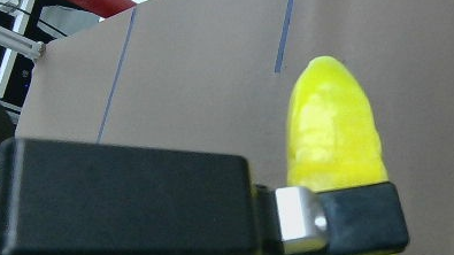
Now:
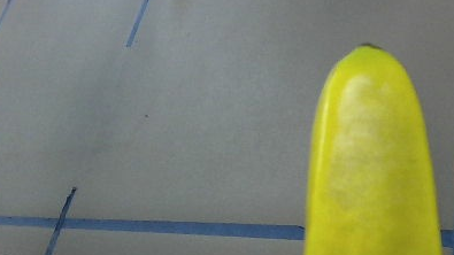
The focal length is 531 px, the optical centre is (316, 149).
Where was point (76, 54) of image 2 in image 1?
[220, 78]
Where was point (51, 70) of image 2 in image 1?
[196, 94]
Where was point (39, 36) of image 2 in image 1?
[174, 57]
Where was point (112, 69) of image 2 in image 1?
[264, 96]
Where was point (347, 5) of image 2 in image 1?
out of view
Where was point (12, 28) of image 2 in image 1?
[141, 48]
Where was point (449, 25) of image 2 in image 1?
out of view
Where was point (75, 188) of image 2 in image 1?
hidden
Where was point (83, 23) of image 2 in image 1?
[220, 45]
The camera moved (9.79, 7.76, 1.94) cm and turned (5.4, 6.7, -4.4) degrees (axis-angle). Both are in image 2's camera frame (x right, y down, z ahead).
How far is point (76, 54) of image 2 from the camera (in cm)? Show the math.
In image 1: (220, 78)
Lens distortion: small
With the camera's turn undone = (220, 78) rotated by (-5.4, -6.7, 4.4) degrees = (159, 118)
Parallax in x = 159 - 76 = 83 px
Pixels from centre = 159 - 316 = -157 px
Depth = (focal length · move right - pixels from centre · move ahead) / parallax = (531 · 9.79 - (-157) · 1.94) / 83 = (5198.49 - (-304.58)) / 83 = 5503.07 / 83 = 66.3 cm
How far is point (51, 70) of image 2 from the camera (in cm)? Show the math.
In image 1: (196, 94)
Lens distortion: small
With the camera's turn undone = (196, 94) rotated by (-5.4, -6.7, 4.4) degrees = (132, 132)
Parallax in x = 132 - 51 = 81 px
Pixels from centre = 132 - 316 = -184 px
Depth = (focal length · move right - pixels from centre · move ahead) / parallax = (531 · 9.79 - (-184) · 1.94) / 81 = (5198.49 - (-356.96)) / 81 = 5555.45 / 81 = 68.6 cm
